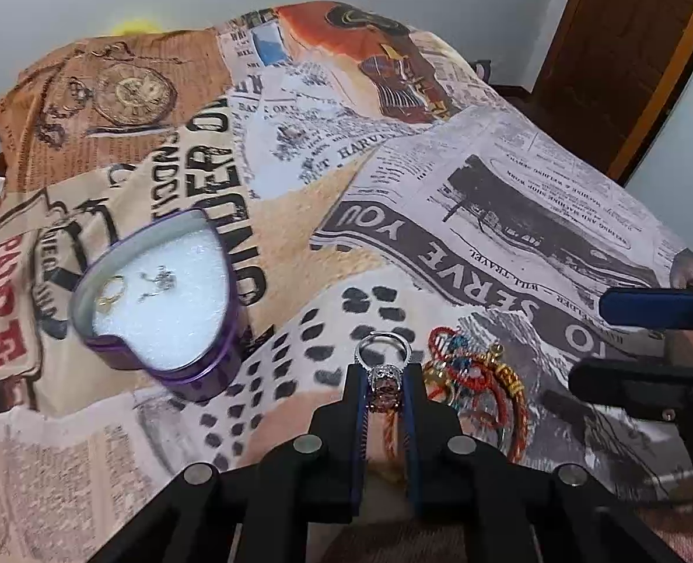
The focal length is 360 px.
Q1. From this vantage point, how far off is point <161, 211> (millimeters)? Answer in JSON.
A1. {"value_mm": 229}

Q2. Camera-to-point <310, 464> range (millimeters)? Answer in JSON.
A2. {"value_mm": 74}

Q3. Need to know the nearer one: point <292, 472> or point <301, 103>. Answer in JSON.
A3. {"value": "point <292, 472>"}

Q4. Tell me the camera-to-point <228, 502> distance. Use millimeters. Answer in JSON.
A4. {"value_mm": 65}

